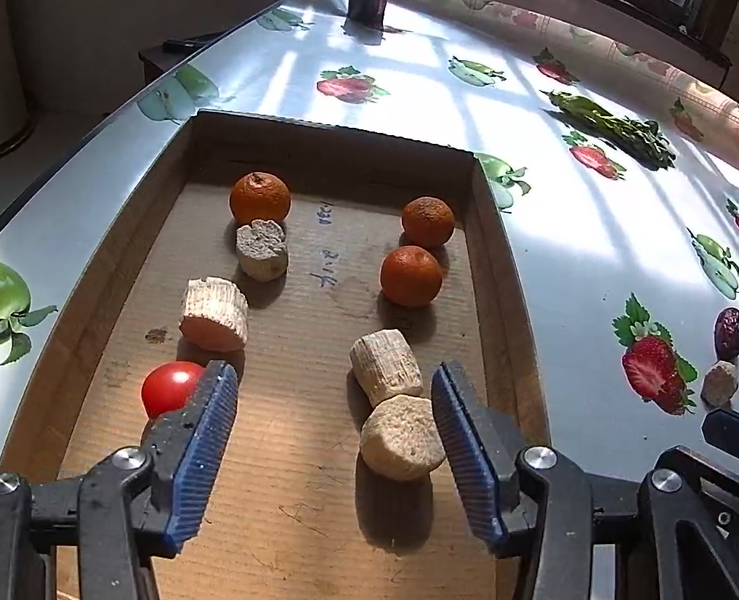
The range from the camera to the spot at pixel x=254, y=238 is 22.5 cm.
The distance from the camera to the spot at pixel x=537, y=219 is 32.0 cm.
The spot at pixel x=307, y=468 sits 17.7 cm from the camera.
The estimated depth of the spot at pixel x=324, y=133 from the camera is 28.1 cm.
